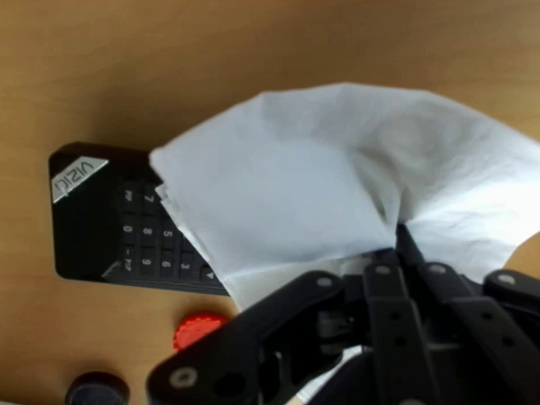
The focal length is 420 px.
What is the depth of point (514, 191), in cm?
15.6
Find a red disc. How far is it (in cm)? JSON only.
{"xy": [198, 323], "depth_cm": 20.9}
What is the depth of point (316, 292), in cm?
11.4
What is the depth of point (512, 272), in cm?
12.3
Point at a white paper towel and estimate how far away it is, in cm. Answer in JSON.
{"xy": [325, 163], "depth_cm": 15.4}
